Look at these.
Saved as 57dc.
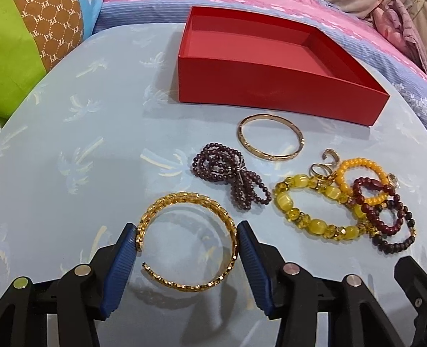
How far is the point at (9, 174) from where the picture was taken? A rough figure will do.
14 cm

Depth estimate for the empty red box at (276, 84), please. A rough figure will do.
19 cm

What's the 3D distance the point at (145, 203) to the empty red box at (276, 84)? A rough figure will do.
15 cm

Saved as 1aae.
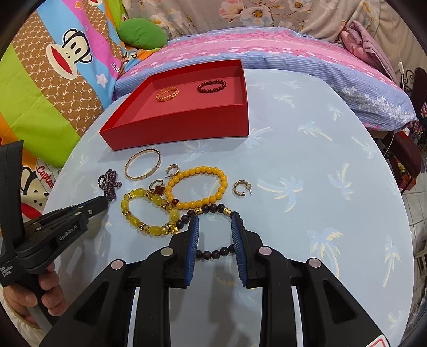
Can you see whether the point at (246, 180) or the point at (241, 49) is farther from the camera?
the point at (241, 49)

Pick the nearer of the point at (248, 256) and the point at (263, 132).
the point at (248, 256)

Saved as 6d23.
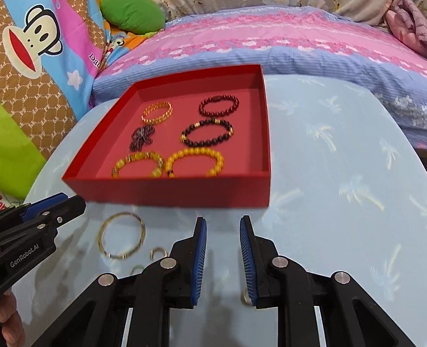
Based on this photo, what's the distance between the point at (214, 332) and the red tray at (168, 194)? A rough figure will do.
13 cm

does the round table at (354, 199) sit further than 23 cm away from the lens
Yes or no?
no

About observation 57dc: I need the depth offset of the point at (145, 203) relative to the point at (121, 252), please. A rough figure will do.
6 cm

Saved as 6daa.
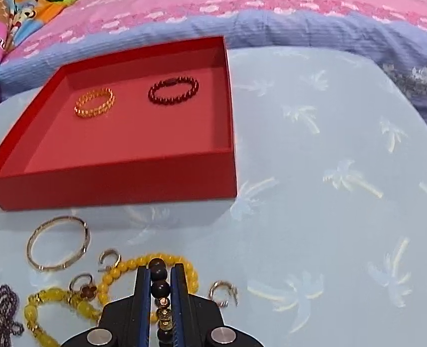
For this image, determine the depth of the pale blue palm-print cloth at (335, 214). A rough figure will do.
23 cm

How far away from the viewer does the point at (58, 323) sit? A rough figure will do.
18 cm

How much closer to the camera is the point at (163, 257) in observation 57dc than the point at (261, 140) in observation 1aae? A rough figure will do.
8 cm

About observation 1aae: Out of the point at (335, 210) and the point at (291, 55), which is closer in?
the point at (335, 210)

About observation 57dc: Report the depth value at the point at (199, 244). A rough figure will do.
13 cm

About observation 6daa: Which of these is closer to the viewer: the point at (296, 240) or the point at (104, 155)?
the point at (296, 240)

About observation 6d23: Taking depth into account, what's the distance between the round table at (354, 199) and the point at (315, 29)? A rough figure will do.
68 cm

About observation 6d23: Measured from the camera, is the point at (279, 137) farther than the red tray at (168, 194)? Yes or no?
yes

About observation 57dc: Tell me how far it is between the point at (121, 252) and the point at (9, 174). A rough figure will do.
15 cm

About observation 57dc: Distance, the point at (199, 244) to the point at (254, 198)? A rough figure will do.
5 cm

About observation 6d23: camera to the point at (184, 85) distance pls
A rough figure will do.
35 cm

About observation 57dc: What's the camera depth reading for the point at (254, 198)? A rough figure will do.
15 cm

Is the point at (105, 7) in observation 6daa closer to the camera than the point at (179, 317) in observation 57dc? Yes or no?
no

